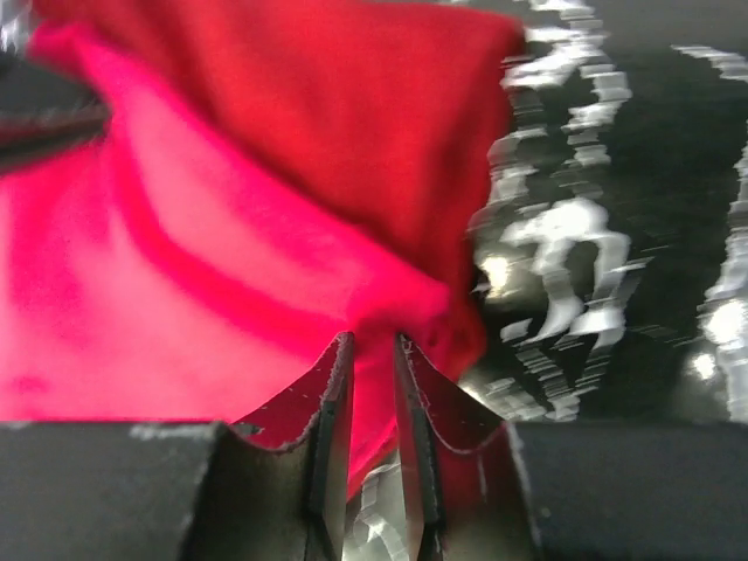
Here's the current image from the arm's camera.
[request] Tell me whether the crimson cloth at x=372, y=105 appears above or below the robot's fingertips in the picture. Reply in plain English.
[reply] In the picture, the crimson cloth at x=372, y=105 is above the robot's fingertips.
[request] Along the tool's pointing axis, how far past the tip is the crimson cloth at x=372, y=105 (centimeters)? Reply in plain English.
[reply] Approx. 5.1 cm.
